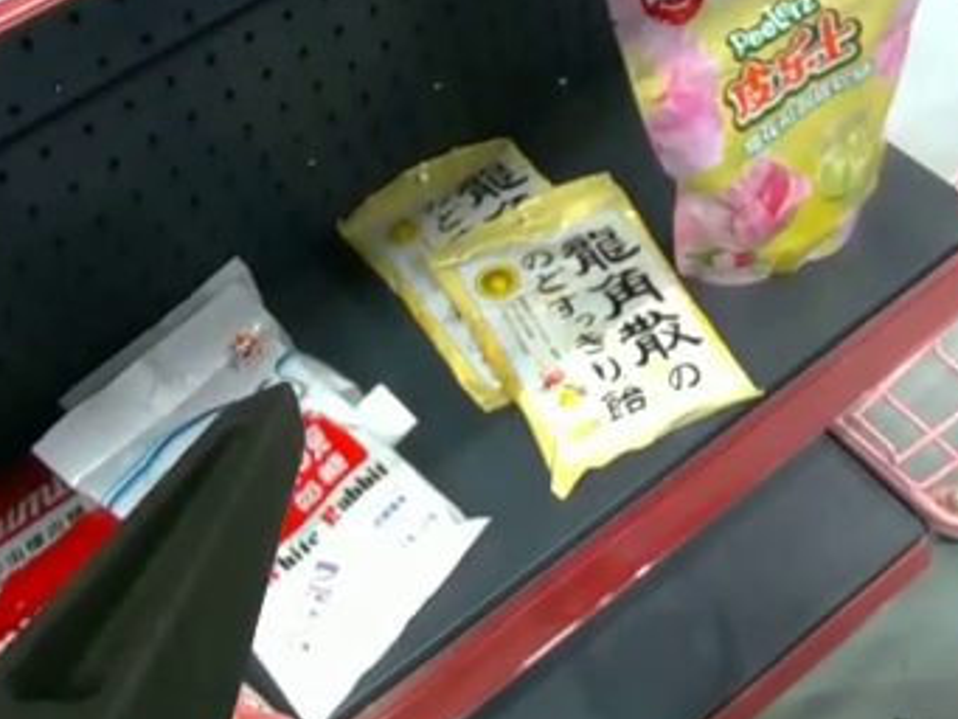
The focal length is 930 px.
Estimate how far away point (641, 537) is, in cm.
52.4
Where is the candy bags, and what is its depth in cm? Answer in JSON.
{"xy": [594, 321], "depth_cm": 53.7}
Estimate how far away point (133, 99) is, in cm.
49.0
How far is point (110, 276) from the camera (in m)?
0.543
